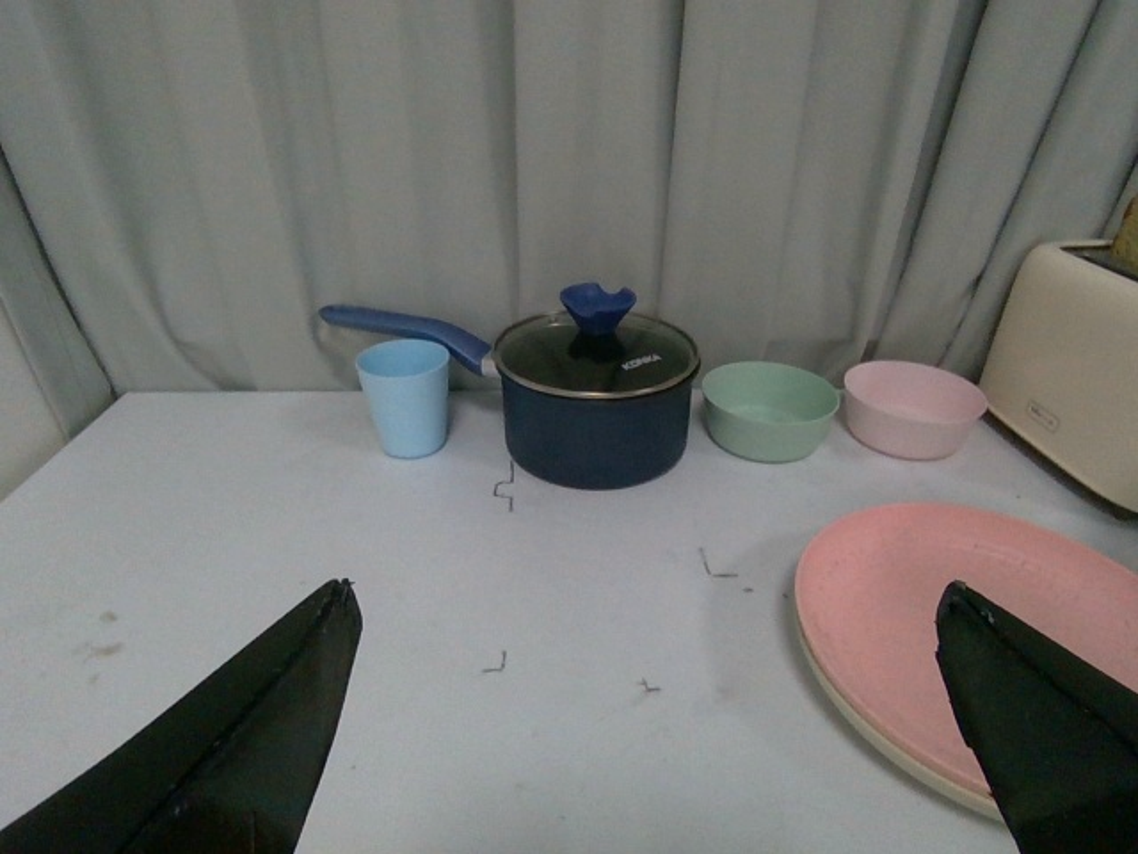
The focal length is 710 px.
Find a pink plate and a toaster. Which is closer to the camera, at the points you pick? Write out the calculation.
Pink plate: pixel (875, 573), depth ~ 47.1 cm
Toaster: pixel (1057, 381), depth ~ 58.9 cm
Depths: 47.1 < 58.9
Closer: pink plate
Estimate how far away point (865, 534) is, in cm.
48.2
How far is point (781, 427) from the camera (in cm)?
58.8
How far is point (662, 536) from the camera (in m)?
0.53
